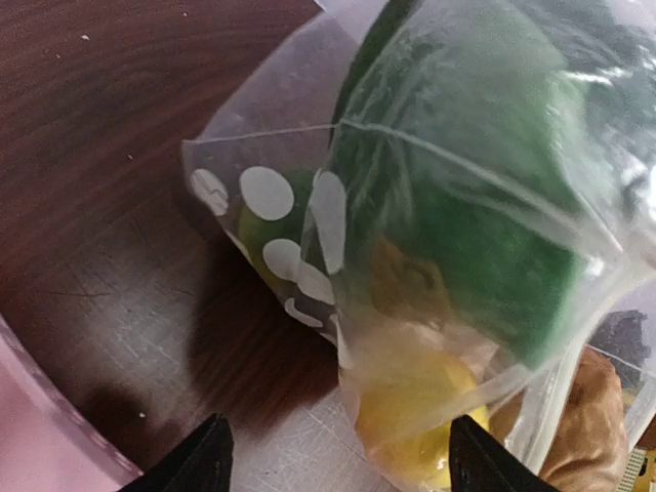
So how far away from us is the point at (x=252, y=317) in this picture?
Depth: 213mm.
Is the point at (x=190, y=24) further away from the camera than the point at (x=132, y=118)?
yes
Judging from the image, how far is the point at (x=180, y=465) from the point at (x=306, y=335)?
It's about 169mm.
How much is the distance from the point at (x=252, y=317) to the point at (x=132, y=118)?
About 166mm, straight-line.
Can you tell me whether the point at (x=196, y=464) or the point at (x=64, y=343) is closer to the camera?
The point at (x=196, y=464).
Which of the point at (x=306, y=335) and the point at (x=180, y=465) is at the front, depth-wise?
The point at (x=180, y=465) is the nearer one.
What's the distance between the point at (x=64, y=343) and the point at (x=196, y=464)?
Just about 137mm.
